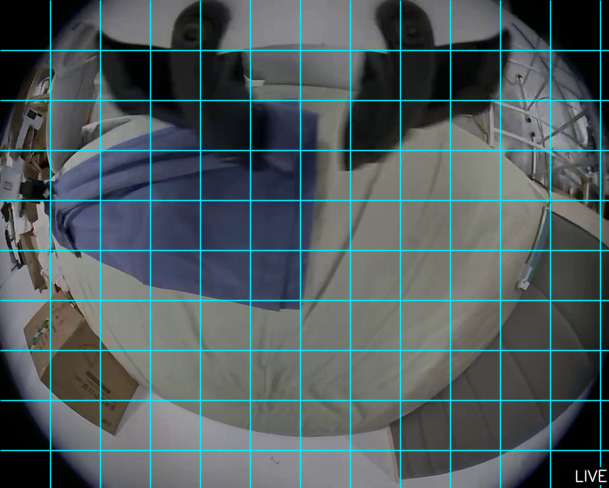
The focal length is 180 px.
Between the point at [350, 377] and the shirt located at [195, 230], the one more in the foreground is the shirt located at [195, 230].
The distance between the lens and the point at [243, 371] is 10 inches.
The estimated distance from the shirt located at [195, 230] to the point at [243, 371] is 10 inches.
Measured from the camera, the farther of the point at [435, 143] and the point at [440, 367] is the point at [440, 367].
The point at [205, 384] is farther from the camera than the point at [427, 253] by 6 inches.
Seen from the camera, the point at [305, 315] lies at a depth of 7 inches.
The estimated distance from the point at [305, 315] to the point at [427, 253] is 6 inches.
